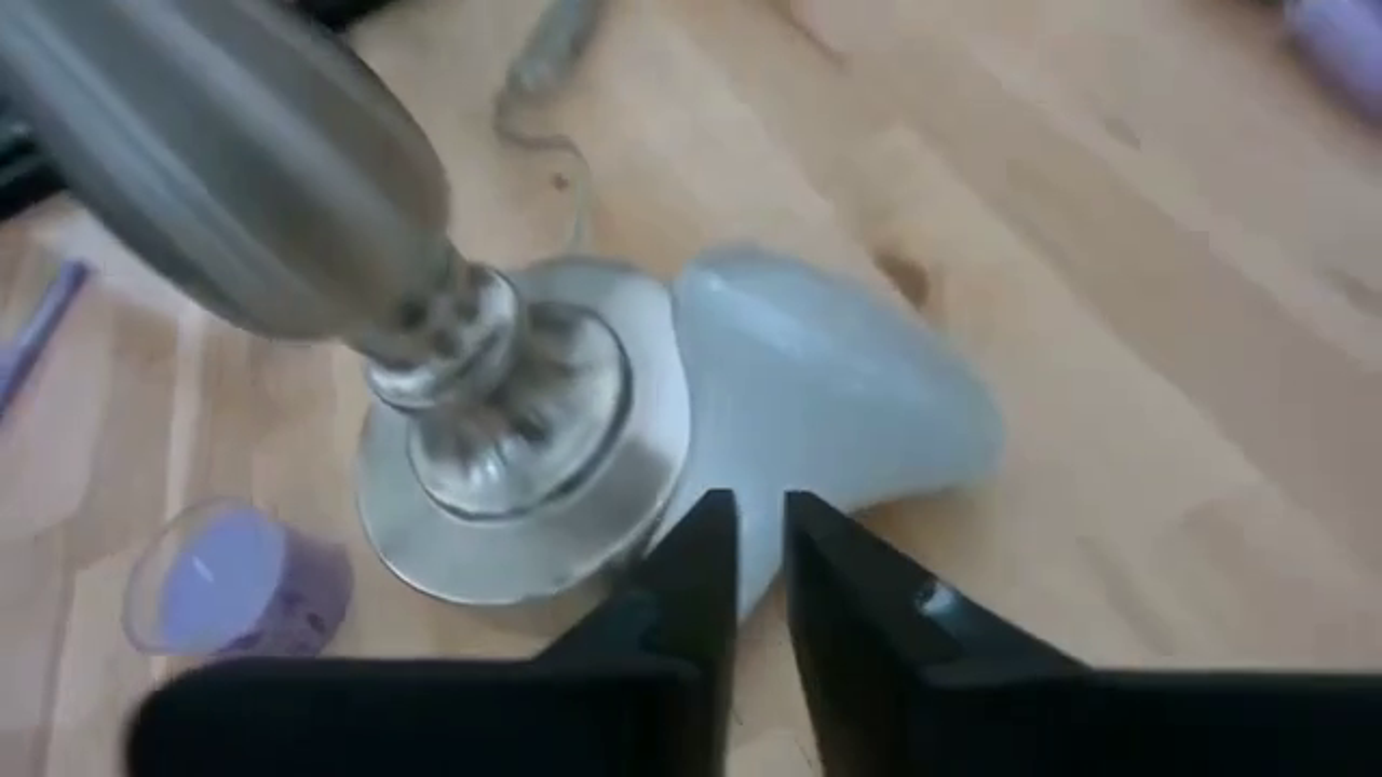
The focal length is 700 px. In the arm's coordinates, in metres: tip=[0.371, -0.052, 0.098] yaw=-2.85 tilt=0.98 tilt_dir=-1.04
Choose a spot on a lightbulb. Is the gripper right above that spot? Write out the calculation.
Lightbulb: at (832, 411)
Where the gripper would land: (862, 654)
Gap right in the image: about 0.008 m (measured in the arm's xy plane; from this camera angle, the point appears left of the landing spot)
Gap up in the image: about 0.044 m
Image right, in the arm's axes = (cos(yaw), sin(yaw)) = (cos(-2.85), sin(-2.85)) = (-0.958, -0.287)
Image up, in the arm's axes = (-sin(yaw), cos(yaw)) = (0.287, -0.958)
Move = gap right * image right + gap up * image up = 0.008 * (-0.958, -0.287) + 0.044 * (0.287, -0.958) = (0.005, -0.044) m
Goal = tip + move = (0.371, -0.052) + (0.005, -0.044) = (0.376, -0.096) m
Length of the move = sqrt(0.005^2 + (-0.044)^2) = 0.044 m
Lined up (within 0.02 m)? 0.044 >= 0.02, so no
